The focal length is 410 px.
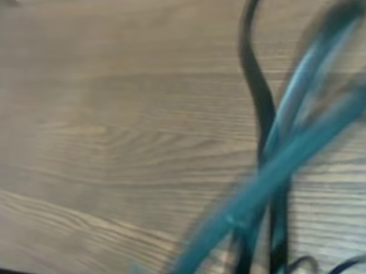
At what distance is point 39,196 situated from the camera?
61.2 cm

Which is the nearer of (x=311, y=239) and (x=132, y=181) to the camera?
(x=311, y=239)

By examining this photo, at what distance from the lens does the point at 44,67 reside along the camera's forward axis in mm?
758

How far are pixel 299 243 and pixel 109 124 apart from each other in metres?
0.328

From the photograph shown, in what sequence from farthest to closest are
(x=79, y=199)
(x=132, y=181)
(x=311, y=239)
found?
(x=79, y=199)
(x=132, y=181)
(x=311, y=239)

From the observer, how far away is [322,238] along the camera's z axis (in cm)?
36.4

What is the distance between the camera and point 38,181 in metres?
0.628

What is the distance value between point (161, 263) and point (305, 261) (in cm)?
16.1

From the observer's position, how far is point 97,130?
1.986 ft

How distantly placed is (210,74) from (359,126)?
0.209 metres

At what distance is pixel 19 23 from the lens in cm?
88.4

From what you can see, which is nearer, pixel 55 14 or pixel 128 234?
pixel 128 234

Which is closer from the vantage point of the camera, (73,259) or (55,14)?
(73,259)

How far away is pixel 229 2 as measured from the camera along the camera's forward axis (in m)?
0.567

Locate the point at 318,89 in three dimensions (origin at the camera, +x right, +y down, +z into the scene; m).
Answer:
(0.148, -0.051, 0.431)

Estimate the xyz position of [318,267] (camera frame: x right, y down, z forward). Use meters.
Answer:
(0.123, 0.118, 0.355)

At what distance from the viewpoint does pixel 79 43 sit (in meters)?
0.729

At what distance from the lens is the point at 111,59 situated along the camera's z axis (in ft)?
2.165

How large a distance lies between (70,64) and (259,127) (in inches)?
15.48

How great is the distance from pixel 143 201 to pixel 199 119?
0.392 feet

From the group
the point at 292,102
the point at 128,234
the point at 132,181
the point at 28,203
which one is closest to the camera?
the point at 292,102

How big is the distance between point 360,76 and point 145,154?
0.276 m

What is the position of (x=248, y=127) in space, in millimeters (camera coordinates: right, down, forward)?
(75, -11, 462)
